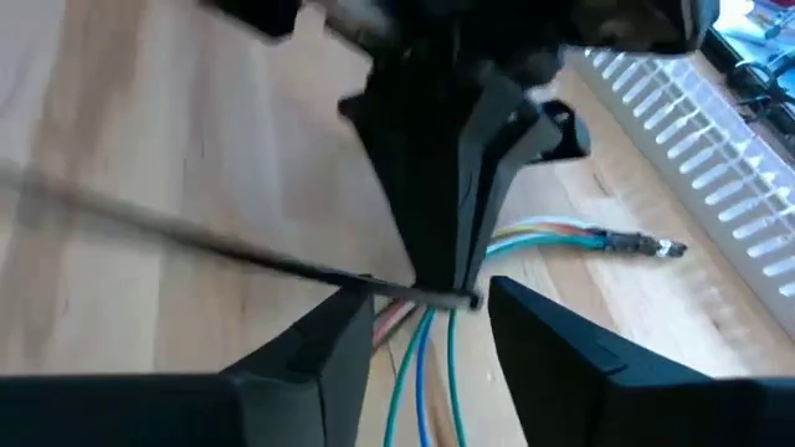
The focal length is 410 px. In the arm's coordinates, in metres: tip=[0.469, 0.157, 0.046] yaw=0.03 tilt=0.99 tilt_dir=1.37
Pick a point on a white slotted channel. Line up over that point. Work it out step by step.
White slotted channel: at (729, 179)
Spot straight below the gripper: (377, 353)
Gap right in the picture ≈ 0.232 m
Gap up in the picture ≈ 0.129 m
Picture right, in the arm's axes = (cos(yaw), sin(yaw)) = (cos(0.03), sin(0.03)) = (1.000, 0.030)
Picture up, in the arm's axes = (-sin(yaw), cos(yaw)) = (-0.030, 1.000)
Move = gap right × picture right + gap up × picture up = 0.232 × (1.000, 0.030) + 0.129 × (-0.030, 1.000) = (0.228, 0.136) m
New position = tip + move = (0.469, 0.157) + (0.228, 0.136) = (0.697, 0.293) m
Distance to move = √(0.228² + 0.136²) = 0.265 m
Lined up already (within 0.02 m)? 0.265 ≥ 0.02, so no
